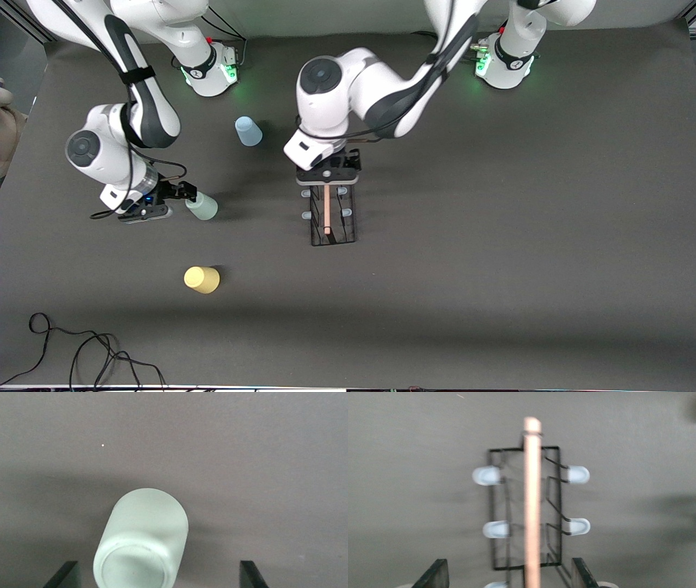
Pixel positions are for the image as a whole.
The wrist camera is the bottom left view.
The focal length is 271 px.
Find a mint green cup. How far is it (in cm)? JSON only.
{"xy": [142, 547], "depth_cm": 16.2}
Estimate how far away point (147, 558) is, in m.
0.162
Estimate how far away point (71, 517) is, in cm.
26.4
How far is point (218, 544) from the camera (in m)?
0.265
